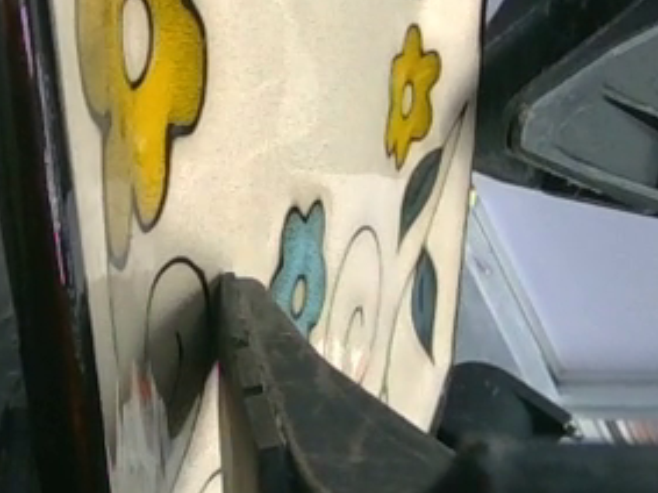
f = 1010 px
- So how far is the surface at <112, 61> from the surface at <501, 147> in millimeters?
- approx. 200 mm
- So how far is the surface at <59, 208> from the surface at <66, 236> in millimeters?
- approx. 3 mm
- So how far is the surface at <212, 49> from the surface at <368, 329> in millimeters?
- approx. 93 mm
